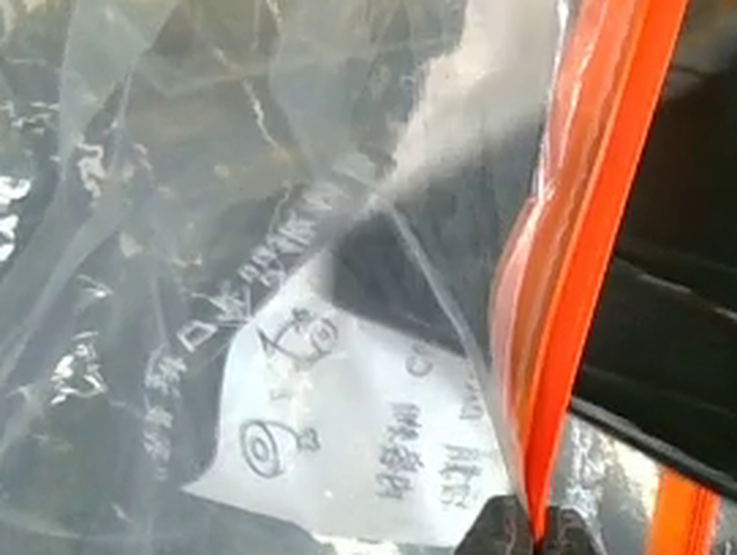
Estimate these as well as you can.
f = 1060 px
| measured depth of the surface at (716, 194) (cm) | 14.0 |
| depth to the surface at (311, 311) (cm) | 33.8 |
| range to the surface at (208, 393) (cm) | 32.4 |
